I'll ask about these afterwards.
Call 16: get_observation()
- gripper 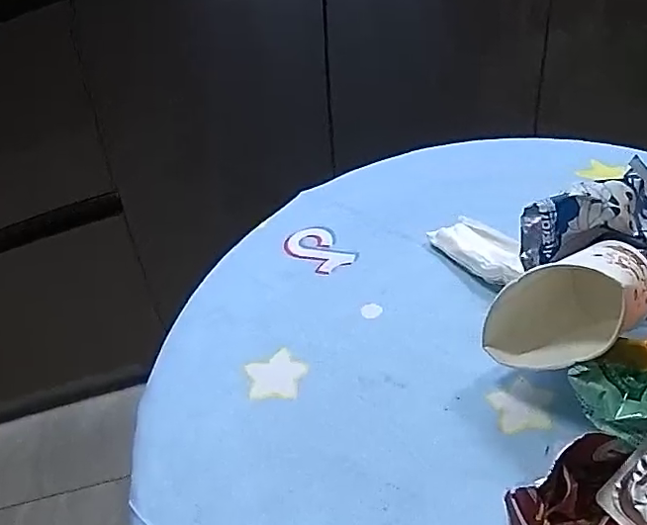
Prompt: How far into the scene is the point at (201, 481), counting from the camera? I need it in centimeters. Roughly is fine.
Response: 29

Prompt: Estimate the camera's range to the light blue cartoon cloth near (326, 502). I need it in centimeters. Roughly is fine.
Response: 27

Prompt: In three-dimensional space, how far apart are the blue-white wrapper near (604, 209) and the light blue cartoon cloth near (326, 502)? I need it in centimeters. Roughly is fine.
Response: 21

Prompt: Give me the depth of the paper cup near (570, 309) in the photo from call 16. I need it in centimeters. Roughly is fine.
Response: 26

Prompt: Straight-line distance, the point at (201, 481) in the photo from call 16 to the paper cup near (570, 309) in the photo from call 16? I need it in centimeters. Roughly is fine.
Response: 20

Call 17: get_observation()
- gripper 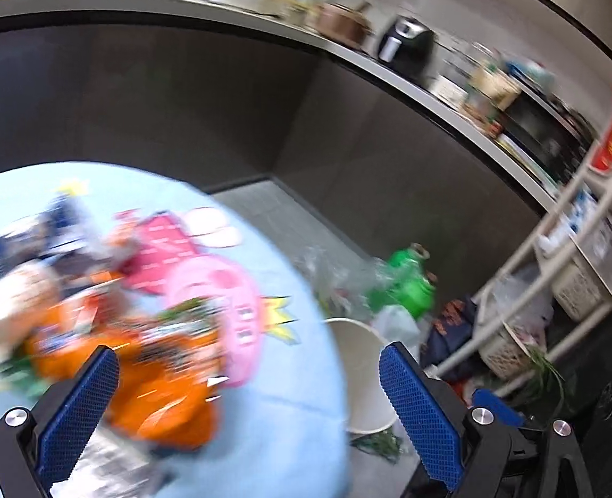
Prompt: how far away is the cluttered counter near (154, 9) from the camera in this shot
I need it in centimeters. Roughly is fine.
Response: 60

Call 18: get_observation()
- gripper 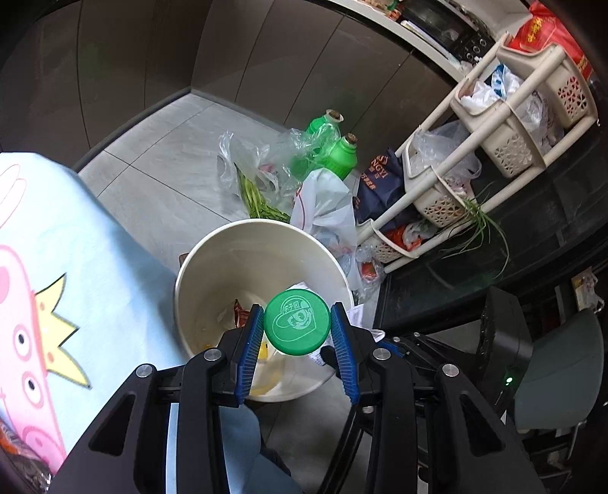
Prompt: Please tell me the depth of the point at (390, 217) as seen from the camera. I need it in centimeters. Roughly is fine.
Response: 68

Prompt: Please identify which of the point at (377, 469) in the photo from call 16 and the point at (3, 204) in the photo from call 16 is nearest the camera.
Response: point at (377, 469) in the photo from call 16

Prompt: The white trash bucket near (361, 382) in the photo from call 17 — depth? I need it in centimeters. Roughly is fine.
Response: 56

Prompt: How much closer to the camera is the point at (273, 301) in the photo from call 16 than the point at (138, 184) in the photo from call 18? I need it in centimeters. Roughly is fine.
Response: 30

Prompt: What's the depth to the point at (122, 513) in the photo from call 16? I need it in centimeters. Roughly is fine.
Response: 93

